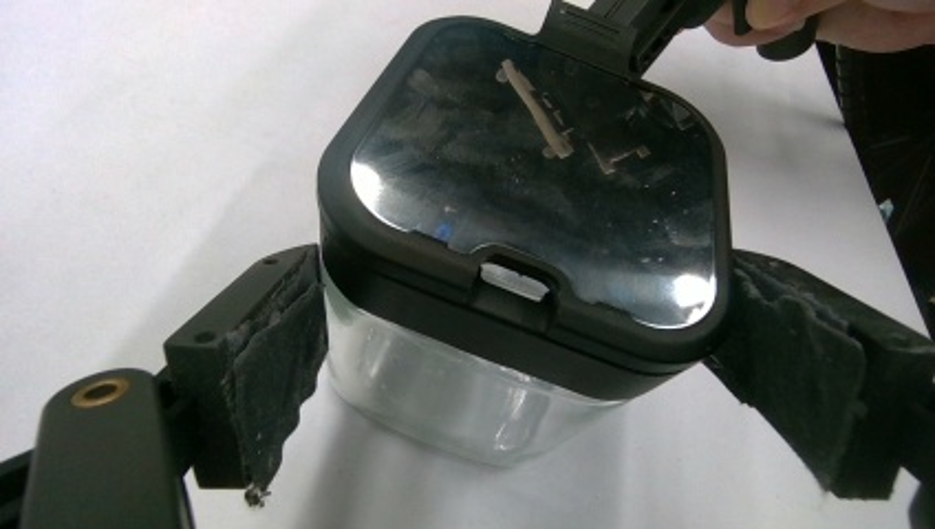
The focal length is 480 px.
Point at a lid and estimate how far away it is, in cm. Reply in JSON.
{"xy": [530, 168], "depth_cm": 8.8}
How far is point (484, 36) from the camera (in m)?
0.109
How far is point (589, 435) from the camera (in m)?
0.151
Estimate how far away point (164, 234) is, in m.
0.159
